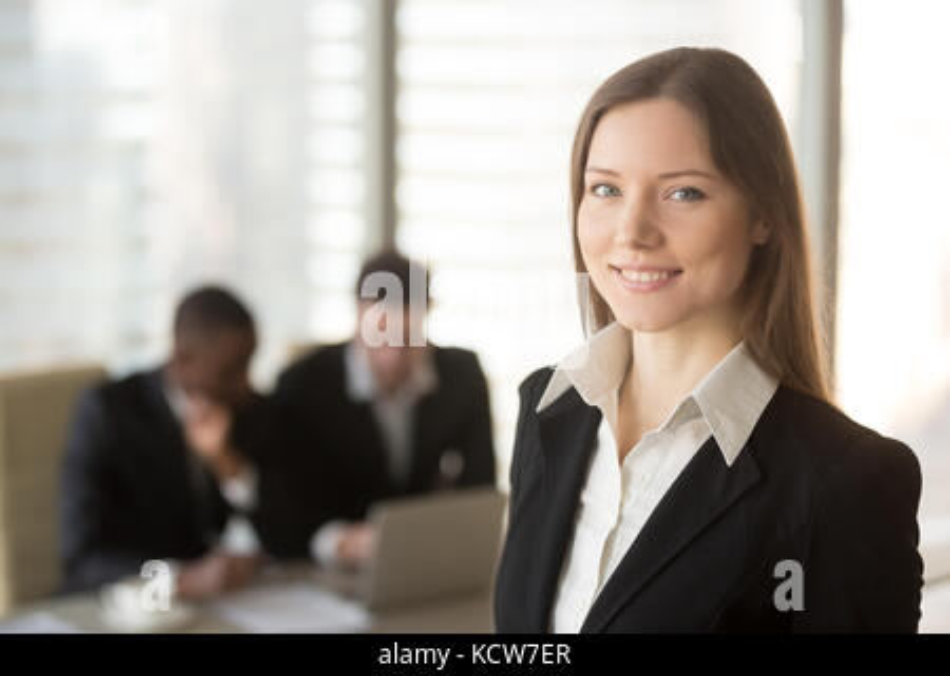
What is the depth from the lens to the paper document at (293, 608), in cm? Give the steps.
Opposite edges: (216, 611), (368, 612)
Actual size parallel to the image plane ≈ 21.0 cm
Apparent size = √((368 − 216)² + (612 − 611)²) = 152 px
Focal length ≈ 2260 px
Distance from the camera = focal length × actual size ÷ apparent size = 2260 × 21.0 ÷ 152 = 312.2 cm
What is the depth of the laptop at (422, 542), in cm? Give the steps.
Opposite edges: (370, 551), (500, 550)
Actual size parallel to the image plane ≈ 17.2 cm
Apparent size = √((500 − 370)² + (551 − 550)²) = 130 px
Distance from the camera = focal length × actual size ÷ apparent size = 2260 × 17.2 ÷ 130 = 299.0 cm
